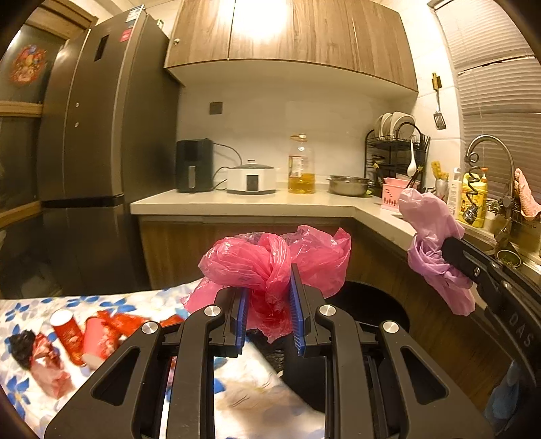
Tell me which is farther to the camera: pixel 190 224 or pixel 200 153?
pixel 200 153

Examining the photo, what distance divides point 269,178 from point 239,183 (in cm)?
16.2

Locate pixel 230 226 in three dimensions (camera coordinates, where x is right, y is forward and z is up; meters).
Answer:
(-0.158, 0.841, -0.022)

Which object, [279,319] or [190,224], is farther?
[190,224]

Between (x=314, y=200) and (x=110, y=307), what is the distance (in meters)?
0.863

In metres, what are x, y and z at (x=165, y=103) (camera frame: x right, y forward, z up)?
(-0.612, 0.979, 0.695)

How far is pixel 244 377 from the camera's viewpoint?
258mm

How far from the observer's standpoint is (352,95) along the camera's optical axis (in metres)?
1.207

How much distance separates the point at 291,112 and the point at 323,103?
24.1 centimetres

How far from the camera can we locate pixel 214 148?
1262 mm

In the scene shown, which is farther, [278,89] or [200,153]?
[278,89]

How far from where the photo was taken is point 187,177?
1.033m

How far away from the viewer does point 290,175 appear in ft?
3.750

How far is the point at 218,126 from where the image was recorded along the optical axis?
4.062 feet

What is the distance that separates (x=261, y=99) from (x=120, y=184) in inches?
39.30

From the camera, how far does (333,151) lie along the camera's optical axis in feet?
4.310

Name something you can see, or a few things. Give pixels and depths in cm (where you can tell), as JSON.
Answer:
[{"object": "crumpled pink plastic bag", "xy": [257, 261], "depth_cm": 10.2}, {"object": "black bag", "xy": [20, 344]}, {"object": "tall fridge", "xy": [91, 168]}, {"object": "flowered table", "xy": [27, 388]}, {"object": "black trash bin", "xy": [379, 304], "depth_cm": 36.3}]

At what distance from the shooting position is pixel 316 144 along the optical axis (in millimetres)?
1298
